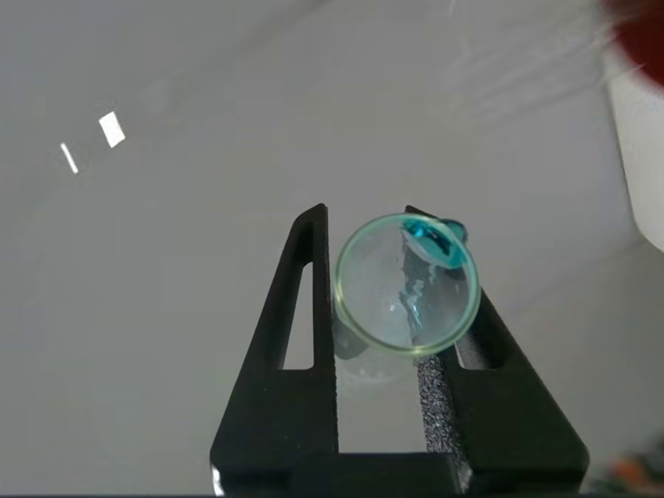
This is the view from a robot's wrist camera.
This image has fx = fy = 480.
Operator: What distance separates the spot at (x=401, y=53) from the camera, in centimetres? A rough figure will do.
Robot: approximately 38 cm
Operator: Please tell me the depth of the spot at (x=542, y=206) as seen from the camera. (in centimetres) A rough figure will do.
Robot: approximately 49 cm
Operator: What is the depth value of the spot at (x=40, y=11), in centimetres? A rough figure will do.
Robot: approximately 32 cm
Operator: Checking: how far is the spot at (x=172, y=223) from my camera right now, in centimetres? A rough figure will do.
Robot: approximately 42 cm
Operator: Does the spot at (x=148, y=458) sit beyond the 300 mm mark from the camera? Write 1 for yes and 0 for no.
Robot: 1
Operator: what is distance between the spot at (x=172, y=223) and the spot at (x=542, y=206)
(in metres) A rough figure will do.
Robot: approximately 0.37 m
